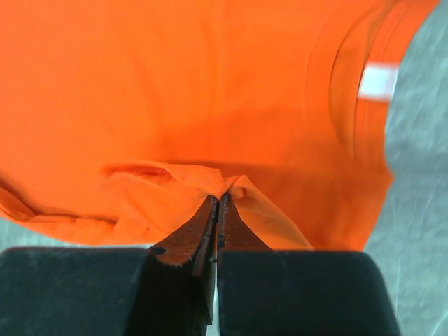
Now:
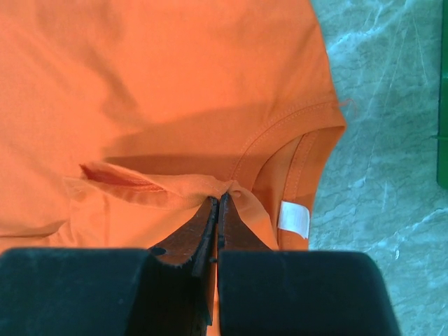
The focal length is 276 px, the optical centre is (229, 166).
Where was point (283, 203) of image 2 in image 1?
[366, 68]
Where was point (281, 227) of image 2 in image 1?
[361, 93]
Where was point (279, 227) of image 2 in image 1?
[359, 93]
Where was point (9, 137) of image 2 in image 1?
out of view
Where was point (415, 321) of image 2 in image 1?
out of view
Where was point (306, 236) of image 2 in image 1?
[387, 102]
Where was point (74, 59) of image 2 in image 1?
out of view
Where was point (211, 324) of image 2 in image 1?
moved
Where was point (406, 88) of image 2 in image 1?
out of view
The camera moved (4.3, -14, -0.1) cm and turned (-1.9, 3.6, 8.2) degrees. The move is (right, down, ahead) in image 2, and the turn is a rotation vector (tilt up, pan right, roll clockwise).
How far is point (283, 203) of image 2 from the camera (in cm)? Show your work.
Match in image 1: (366, 68)
Lens distortion: small
With the camera's turn undone = (366, 68) rotated by (1.9, -3.6, -8.2) degrees = (331, 43)
Parallax in y = 43 - 203 = -160 px
Pixels from centre = 43 - 166 = -123 px
Depth = (focal length · move down - pixels from centre · move ahead) / parallax = (276 · (-14) - (-123) · (-0.1)) / (-160) = (-3864 - 12.3) / (-160) = -3876.3 / (-160) = 24.2 cm
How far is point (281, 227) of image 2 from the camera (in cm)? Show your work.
Match in image 1: (361, 93)
Lens distortion: small
With the camera's turn undone = (361, 93) rotated by (1.9, -3.6, -8.2) degrees = (329, 69)
Parallax in y = 69 - 227 = -158 px
Pixels from centre = 69 - 166 = -97 px
Depth = (focal length · move down - pixels from centre · move ahead) / parallax = (276 · (-14) - (-97) · (-0.1)) / (-158) = (-3864 - 9.7) / (-158) = -3873.7 / (-158) = 24.5 cm
